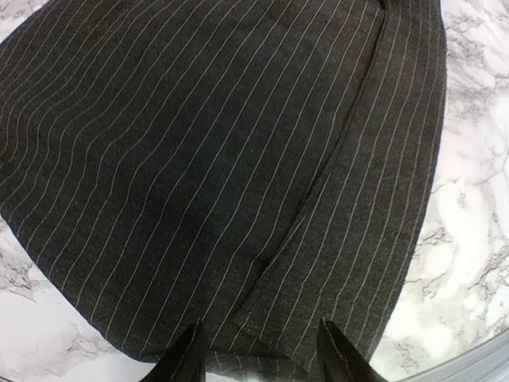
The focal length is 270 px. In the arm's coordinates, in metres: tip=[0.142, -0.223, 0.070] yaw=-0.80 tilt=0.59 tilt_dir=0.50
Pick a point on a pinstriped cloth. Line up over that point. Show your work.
Pinstriped cloth: pixel (218, 161)
Where the gripper would land: (248, 308)
Error right in the picture ≈ -0.015 m
Error up in the picture ≈ 0.080 m
Picture right, in the arm's axes = (cos(yaw), sin(yaw)) = (cos(-0.80), sin(-0.80)) = (0.697, -0.717)
Picture up, in the arm's axes = (-sin(yaw), cos(yaw)) = (0.717, 0.697)
Move = error right × picture right + error up × picture up = -0.015 × (0.697, -0.717) + 0.080 × (0.717, 0.697) = (0.047, 0.067) m
Goal = tip + move = (0.142, -0.223) + (0.047, 0.067) = (0.189, -0.156) m
Length of the move = √(0.047² + 0.067²) = 0.082 m
Lined up before the move (within 0.02 m)? 0.082 ≥ 0.02, so no
